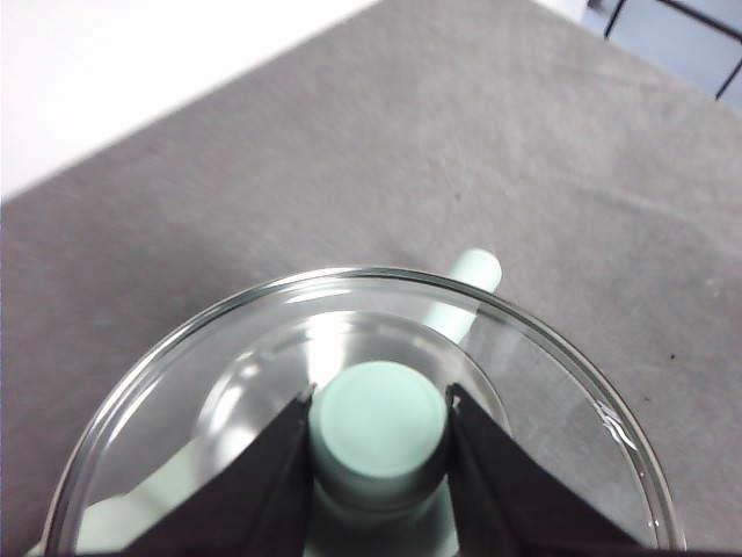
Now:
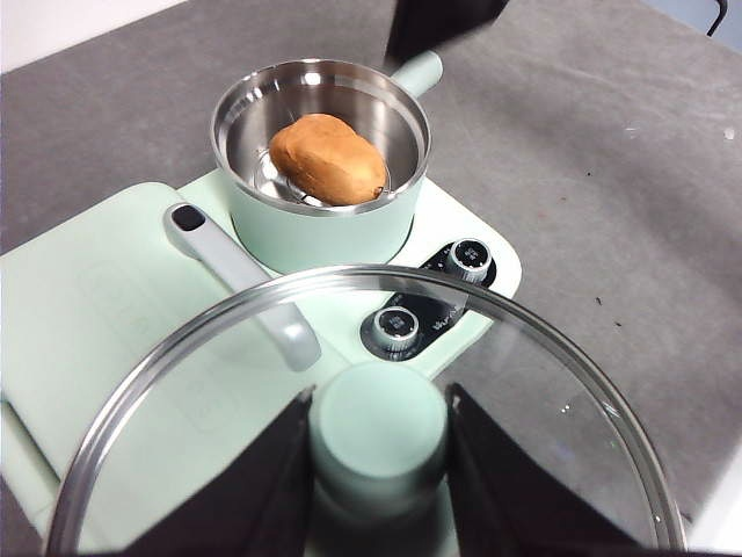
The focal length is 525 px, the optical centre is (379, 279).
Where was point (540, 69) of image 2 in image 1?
[593, 197]
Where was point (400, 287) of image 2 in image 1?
moved
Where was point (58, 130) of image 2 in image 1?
out of view
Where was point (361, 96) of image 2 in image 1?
hidden
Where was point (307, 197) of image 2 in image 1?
hidden
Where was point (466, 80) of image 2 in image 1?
[506, 219]
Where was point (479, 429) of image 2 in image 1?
on the gripper
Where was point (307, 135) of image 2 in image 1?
hidden
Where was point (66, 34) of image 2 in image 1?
out of view
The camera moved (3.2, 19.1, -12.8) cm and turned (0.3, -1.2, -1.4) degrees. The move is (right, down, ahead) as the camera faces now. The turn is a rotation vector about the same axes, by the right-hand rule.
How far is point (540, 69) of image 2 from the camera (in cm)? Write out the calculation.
In image 1: (593, 197)
Lens distortion: small
Corrected for the turn = (593, 197) rotated by (-0.3, 1.2, 1.4) degrees = (608, 205)
Parallax in y = 205 - 69 = 136 px
Pixels from centre = 205 - 279 = -74 px
Depth = (focal length × move down - pixels from centre × move ahead) / parallax = (525 × 19.1 - (-74) × (-12.8)) / 136 = (10027.5 - 947.2) / 136 = 9080.3 / 136 = 66.8 cm
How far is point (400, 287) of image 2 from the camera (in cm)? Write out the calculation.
In image 1: it moved, so can't triangulate
Estimated depth ≈ 18.5 cm
